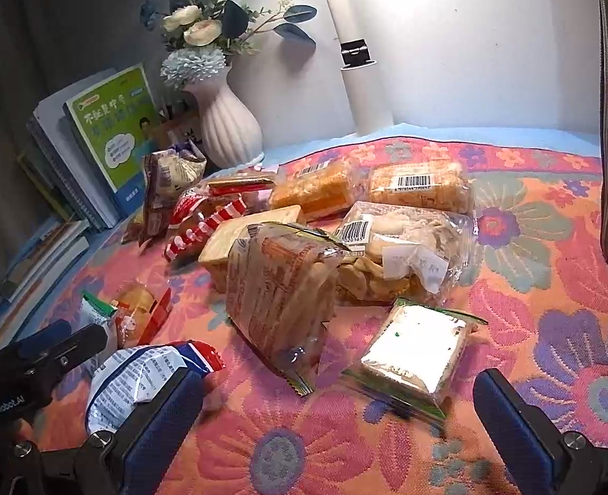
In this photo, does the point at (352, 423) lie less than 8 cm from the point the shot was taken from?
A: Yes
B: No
B
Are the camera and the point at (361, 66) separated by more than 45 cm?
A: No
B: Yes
A
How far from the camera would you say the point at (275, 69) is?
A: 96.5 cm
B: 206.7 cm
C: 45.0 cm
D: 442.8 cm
C
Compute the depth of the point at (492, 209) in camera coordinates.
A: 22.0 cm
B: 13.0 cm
A
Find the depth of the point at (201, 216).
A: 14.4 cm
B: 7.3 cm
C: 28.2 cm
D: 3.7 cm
C
